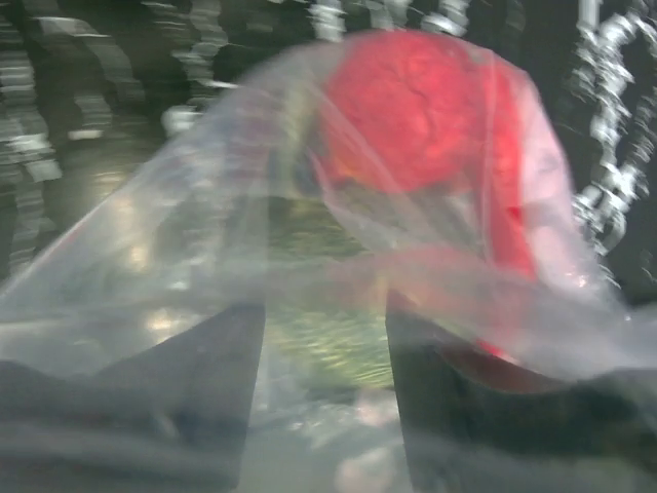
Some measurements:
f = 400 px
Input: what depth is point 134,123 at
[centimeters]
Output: Somewhere near 24 centimeters.
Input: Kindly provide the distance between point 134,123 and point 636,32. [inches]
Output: Close to 14 inches.
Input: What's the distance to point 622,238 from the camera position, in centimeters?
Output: Estimated at 34 centimeters.
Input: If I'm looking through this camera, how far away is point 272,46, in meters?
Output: Roughly 0.25 meters.
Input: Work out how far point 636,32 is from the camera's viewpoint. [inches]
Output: Looks like 12 inches.
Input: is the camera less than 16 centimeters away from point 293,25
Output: No.
